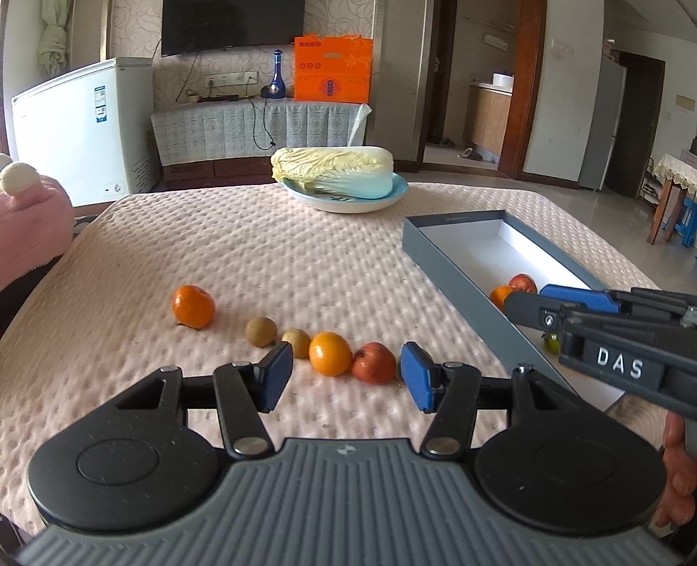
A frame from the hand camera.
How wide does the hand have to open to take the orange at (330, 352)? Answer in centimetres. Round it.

Close to 3 centimeters.

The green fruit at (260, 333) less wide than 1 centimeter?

No.

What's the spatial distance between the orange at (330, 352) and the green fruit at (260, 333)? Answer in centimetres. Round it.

About 6 centimeters apart.

